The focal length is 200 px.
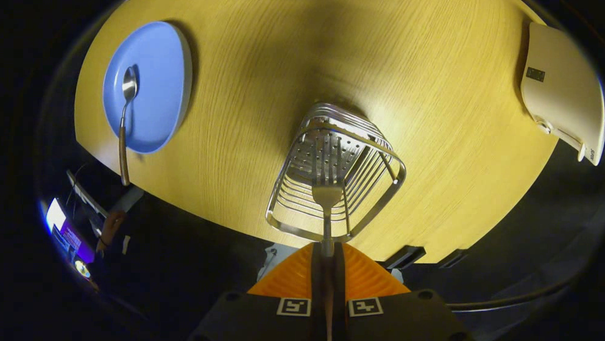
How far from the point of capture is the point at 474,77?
143 mm

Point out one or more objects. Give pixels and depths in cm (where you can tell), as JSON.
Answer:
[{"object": "spoon", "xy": [130, 86]}, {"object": "blue plate", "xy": [164, 81]}, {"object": "wooden tabletop", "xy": [362, 50], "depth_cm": 16.0}, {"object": "wire cutlery holder", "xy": [334, 175]}]

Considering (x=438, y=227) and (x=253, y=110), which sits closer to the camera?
(x=253, y=110)

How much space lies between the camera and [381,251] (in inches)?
13.19

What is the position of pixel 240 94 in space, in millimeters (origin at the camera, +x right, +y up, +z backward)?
(-73, 97, -203)

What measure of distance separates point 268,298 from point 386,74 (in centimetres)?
22.6

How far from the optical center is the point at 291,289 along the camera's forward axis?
82 millimetres

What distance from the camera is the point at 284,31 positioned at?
0.516 feet

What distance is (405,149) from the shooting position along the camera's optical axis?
8.45 inches

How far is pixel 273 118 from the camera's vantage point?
8.48 inches

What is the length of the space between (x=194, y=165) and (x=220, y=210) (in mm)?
103

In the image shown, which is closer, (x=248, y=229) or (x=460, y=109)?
(x=460, y=109)

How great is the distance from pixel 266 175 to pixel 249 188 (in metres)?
0.040

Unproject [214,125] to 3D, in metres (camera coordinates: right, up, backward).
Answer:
(-0.111, 0.063, -0.228)

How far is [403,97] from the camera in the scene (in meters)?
0.180

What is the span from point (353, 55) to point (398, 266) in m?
0.432

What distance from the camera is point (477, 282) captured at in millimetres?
295

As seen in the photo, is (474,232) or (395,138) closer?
(395,138)
